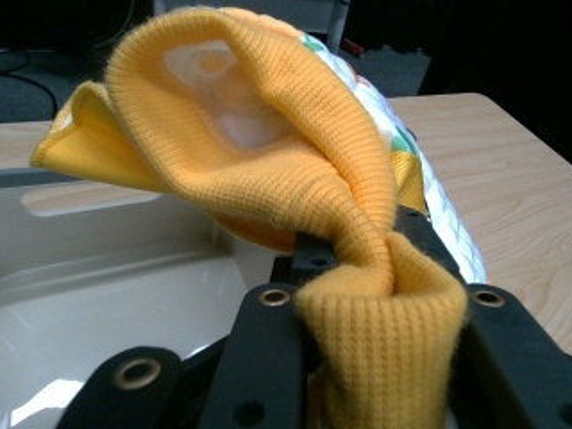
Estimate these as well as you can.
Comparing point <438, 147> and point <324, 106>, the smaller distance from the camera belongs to point <324, 106>.
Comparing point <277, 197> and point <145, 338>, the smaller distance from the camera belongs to point <277, 197>.
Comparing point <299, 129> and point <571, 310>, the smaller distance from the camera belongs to point <299, 129>.
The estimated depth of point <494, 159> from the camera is 50.6 centimetres.
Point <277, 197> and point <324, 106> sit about 2.5 centimetres from each other.
